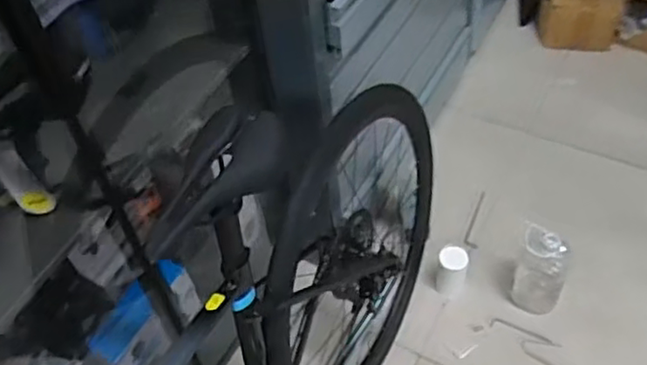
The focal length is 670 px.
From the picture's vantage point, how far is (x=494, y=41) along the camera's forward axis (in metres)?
2.015

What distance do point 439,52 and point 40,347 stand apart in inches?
44.17

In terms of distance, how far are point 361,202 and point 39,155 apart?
0.591m

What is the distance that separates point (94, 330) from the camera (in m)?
1.372

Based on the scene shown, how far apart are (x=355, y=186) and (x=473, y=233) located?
0.471m

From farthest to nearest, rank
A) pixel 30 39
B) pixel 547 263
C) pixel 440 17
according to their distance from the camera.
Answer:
1. pixel 440 17
2. pixel 547 263
3. pixel 30 39

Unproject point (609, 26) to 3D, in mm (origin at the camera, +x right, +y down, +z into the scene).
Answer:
(837, -455, 1962)

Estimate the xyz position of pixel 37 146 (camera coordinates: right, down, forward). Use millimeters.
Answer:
(-431, -55, 1014)

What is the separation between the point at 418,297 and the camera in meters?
1.562

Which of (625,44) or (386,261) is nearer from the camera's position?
(386,261)

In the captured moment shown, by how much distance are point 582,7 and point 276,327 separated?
1.407 metres

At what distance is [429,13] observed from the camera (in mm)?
1533

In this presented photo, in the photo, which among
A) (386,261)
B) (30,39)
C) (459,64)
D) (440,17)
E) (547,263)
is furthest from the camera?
(459,64)

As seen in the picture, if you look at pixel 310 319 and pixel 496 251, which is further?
pixel 496 251

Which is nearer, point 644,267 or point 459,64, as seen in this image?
point 644,267

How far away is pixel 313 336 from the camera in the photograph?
4.267ft

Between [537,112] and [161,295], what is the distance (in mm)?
1313

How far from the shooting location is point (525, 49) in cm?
201.0

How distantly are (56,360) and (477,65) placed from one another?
1396mm

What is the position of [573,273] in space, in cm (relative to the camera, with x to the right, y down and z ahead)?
(59.4, 21.7, 159.7)

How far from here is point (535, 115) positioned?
200.1 cm

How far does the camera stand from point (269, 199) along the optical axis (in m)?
1.520

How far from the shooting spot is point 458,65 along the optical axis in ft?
6.106
